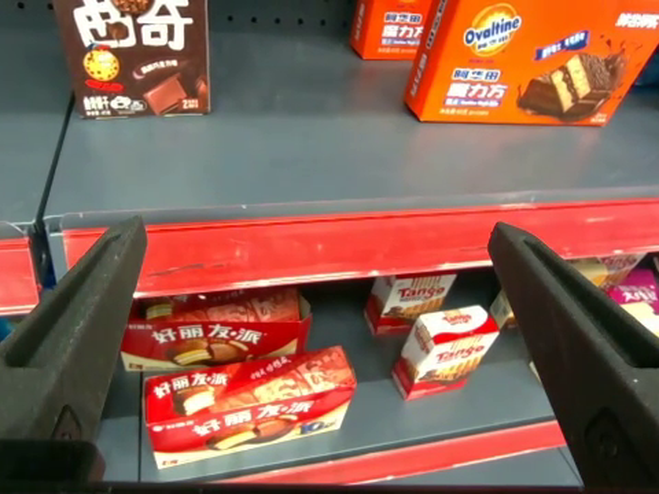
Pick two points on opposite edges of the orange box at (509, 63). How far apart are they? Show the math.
Physical size ~ 17.5 cm
Edge pixels: (413, 63), (644, 63)
Apparent size = 644 - 413 = 231 px
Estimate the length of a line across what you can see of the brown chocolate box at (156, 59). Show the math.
Physical size ~ 8.9 cm
Edge pixels: (66, 59), (207, 59)
Apparent size = 207 - 66 = 141 px
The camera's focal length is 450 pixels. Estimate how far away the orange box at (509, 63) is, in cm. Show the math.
Depth = focal length * physical size / apparent size = 450 * 17.5 / 231 = 34.1 cm
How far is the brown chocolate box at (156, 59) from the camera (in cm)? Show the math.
Depth = focal length * physical size / apparent size = 450 * 8.9 / 141 = 28.4 cm
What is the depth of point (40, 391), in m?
0.07
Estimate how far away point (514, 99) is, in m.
0.34
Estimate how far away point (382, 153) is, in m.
0.31
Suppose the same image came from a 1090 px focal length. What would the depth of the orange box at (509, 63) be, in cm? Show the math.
Depth = focal length * physical size / apparent size = 1090 * 17.5 / 231 = 82.6 cm
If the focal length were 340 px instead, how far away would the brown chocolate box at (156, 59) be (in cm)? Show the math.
Depth = focal length * physical size / apparent size = 340 * 8.9 / 141 = 21.5 cm
